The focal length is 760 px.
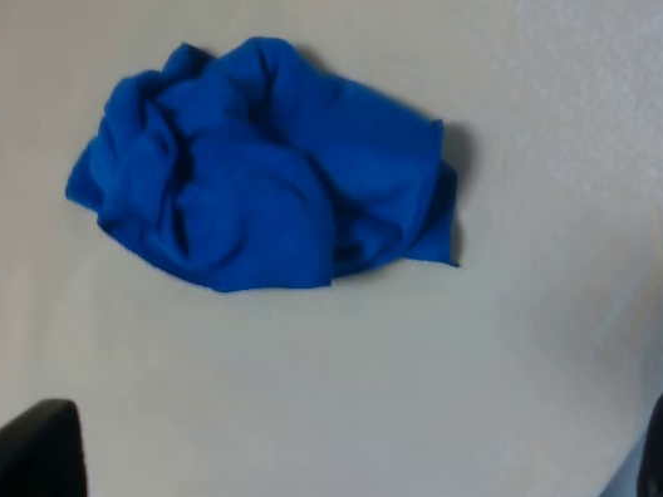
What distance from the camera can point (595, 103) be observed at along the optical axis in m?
0.42

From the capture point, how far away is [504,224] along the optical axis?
0.42 meters

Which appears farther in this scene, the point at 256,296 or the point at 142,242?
the point at 256,296

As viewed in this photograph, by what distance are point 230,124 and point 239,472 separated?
0.607 feet

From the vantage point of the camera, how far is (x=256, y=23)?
45.2cm

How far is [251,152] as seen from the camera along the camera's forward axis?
37.6 centimetres

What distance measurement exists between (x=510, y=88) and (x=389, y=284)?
128 millimetres

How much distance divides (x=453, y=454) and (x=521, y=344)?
0.07 m

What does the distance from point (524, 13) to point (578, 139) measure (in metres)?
0.08

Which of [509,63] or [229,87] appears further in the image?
[509,63]

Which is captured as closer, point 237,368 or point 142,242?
point 142,242

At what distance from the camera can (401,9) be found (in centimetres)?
44.2

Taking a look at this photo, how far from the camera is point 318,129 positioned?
406 millimetres

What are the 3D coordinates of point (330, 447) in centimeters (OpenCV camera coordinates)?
(0.0, 10.6, 40.8)

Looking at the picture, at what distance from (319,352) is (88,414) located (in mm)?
134

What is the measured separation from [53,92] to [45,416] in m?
0.40

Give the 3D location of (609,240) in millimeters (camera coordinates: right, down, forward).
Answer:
(147, -4, 408)

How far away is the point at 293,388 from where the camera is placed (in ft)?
1.36

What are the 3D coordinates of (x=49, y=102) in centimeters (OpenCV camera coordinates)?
(-16.9, -8.8, 46.2)

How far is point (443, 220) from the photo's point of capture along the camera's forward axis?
411mm

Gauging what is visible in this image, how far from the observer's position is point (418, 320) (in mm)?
413
